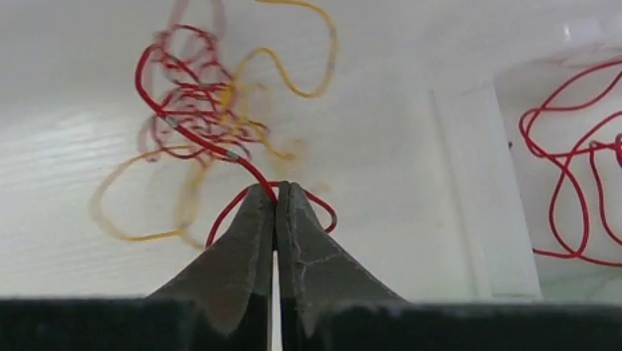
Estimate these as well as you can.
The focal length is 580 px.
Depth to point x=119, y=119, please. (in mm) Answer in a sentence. Looking through the camera, point x=119, y=119 is about 294 millimeters away.
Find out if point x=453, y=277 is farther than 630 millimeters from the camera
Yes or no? no
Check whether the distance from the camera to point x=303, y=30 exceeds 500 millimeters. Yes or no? no
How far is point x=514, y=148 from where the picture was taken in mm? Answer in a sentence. Point x=514, y=148 lies at roughly 296 millimeters from the camera.
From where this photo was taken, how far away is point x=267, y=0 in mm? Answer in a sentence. The distance between the lens and point x=267, y=0 is 297 millimeters.
